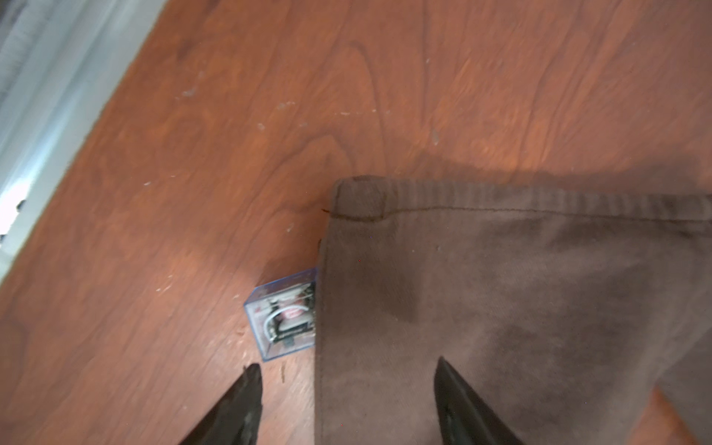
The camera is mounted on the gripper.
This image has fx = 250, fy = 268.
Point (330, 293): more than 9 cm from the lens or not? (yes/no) Yes
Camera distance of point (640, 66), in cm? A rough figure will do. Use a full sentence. The depth of point (640, 66) is 14 cm.
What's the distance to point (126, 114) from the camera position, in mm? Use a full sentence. The depth of point (126, 114) is 115 mm.
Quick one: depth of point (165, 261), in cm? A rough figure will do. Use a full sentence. Looking through the camera, point (165, 261) is about 12 cm away.
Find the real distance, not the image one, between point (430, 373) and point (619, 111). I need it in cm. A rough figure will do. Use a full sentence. The real-world distance between point (430, 373) and point (619, 111) is approximately 17 cm.
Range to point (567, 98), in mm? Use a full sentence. Point (567, 98) has a depth from the camera of 136 mm.
